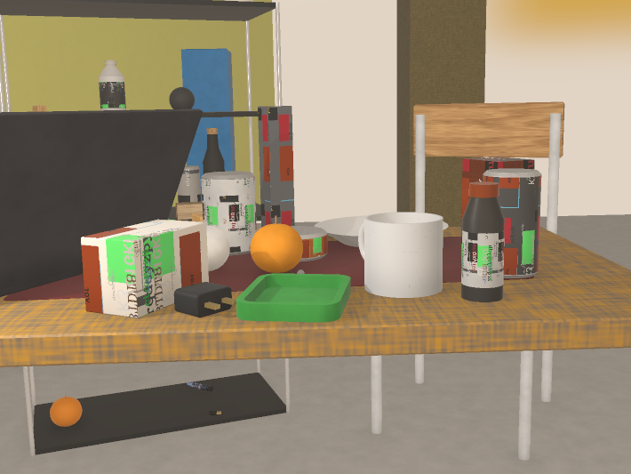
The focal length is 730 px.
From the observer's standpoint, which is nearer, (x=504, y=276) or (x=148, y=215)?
(x=504, y=276)

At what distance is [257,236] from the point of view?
0.877 meters

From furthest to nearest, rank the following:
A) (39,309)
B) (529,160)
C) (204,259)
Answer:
(529,160) > (204,259) > (39,309)

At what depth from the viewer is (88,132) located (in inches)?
31.31

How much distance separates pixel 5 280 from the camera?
0.801 m

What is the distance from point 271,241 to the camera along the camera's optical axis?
2.835ft

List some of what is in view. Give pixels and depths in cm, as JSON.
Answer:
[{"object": "bottle", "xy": [483, 245], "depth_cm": 73.5}, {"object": "charger", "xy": [203, 299], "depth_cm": 71.0}, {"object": "can", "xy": [231, 206], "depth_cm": 99.0}, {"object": "box", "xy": [142, 266], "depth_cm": 71.3}]

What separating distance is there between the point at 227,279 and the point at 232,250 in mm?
140

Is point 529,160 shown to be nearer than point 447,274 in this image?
No

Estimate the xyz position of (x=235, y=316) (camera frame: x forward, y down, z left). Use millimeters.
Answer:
(714, 77, 78)

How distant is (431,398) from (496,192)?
1.508 meters

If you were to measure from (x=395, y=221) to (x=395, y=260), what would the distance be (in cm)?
8.5

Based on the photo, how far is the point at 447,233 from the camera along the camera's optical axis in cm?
114.7

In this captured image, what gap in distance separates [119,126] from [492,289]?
450 millimetres

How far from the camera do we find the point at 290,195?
1.141m

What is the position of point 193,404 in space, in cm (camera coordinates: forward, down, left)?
(211.1, 48.0, 35.1)

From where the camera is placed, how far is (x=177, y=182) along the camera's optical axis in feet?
3.248

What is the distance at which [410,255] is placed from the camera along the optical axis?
2.490ft
